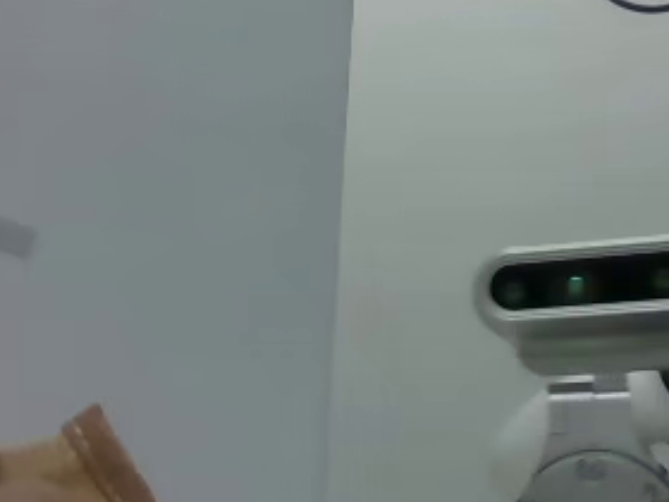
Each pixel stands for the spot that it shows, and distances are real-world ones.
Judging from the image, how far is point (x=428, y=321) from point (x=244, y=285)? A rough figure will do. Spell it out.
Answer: Three feet.
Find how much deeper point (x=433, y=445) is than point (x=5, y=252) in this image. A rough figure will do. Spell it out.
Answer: Three feet.
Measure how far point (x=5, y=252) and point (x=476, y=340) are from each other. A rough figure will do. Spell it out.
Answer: Three feet.
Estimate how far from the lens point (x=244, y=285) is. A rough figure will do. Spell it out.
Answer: Three feet.
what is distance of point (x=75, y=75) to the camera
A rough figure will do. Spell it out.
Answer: Three feet.
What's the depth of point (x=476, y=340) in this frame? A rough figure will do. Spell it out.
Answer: Six feet.
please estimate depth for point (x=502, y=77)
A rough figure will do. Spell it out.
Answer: Six feet.
